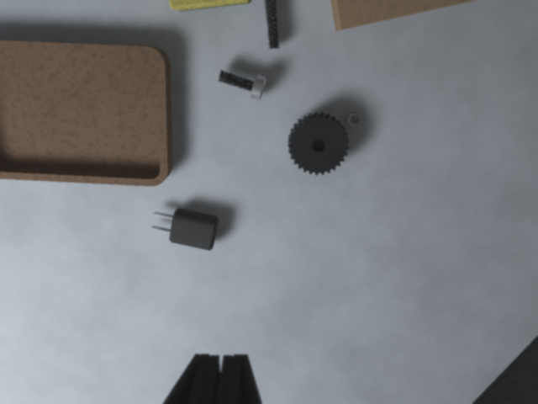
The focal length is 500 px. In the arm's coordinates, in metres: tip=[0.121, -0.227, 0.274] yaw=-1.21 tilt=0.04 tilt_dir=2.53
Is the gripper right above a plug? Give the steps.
Plug: at (190, 228)
Where the gripper would land: (271, 133)
Offset right in the image ≈ -0.065 m
Offset up in the image ≈ -0.075 m
Image right, in the arm's axes = (cos(yaw), sin(yaw)) = (cos(-1.21), sin(-1.21)) = (0.353, -0.936)
Image up, in the arm's axes = (-sin(yaw), cos(yaw)) = (0.936, 0.353)
Move = offset right × image right + offset up × image up = -0.065 × (0.353, -0.936) + (-0.075) × (0.936, 0.353) = (-0.093, 0.034) m
New position = tip + move = (0.121, -0.227) + (-0.093, 0.034) = (0.028, -0.193) m
Distance to move = √((-0.093)² + 0.034²) = 0.099 m
Lined up (within 0.02 m)? 0.099 ≥ 0.02, so no
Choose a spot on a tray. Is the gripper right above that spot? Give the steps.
Tray: at (85, 113)
Where the gripper would land: (271, 133)
Offset right in the image ≈ -0.147 m
Offset up in the image ≈ 0.015 m
Image right, in the arm's axes = (cos(yaw), sin(yaw)) = (cos(-1.21), sin(-1.21)) = (0.353, -0.936)
Image up, in the arm's axes = (-sin(yaw), cos(yaw)) = (0.936, 0.353)
Move = offset right × image right + offset up × image up = -0.147 × (0.353, -0.936) + 0.015 × (0.936, 0.353) = (-0.038, 0.143) m
New position = tip + move = (0.121, -0.227) + (-0.038, 0.143) = (0.083, -0.084) m
Distance to move = √((-0.038)² + 0.143²) = 0.148 m
Lined up (within 0.02 m)? 0.148 ≥ 0.02, so no
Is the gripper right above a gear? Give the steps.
Gear: at (320, 154)
Where the gripper would land: (271, 133)
Offset right in the image ≈ 0.038 m
Offset up in the image ≈ -0.012 m
Image right, in the arm's axes = (cos(yaw), sin(yaw)) = (cos(-1.21), sin(-1.21)) = (0.353, -0.936)
Image up, in the arm's axes = (-sin(yaw), cos(yaw)) = (0.936, 0.353)
Move = offset right × image right + offset up × image up = 0.038 × (0.353, -0.936) + (-0.012) × (0.936, 0.353) = (0.002, -0.040) m
New position = tip + move = (0.121, -0.227) + (0.002, -0.040) = (0.123, -0.267) m
Distance to move = √(0.002² + (-0.040)²) = 0.040 m
Lined up (within 0.02 m)? 0.040 ≥ 0.02, so no
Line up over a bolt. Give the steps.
Bolt: at (244, 83)
Where the gripper would land: (271, 133)
Offset right in the image ≈ -0.020 m
Offset up in the image ≈ 0.040 m
Image right, in the arm's axes = (cos(yaw), sin(yaw)) = (cos(-1.21), sin(-1.21)) = (0.353, -0.936)
Image up, in the arm's axes = (-sin(yaw), cos(yaw)) = (0.936, 0.353)
Move = offset right × image right + offset up × image up = -0.020 × (0.353, -0.936) + 0.040 × (0.936, 0.353) = (0.030, 0.033) m
New position = tip + move = (0.121, -0.227) + (0.030, 0.033) = (0.151, -0.194) m
Distance to move = √(0.030² + 0.033²) = 0.045 m
Lined up already (within 0.02 m)? 0.045 ≥ 0.02, so no
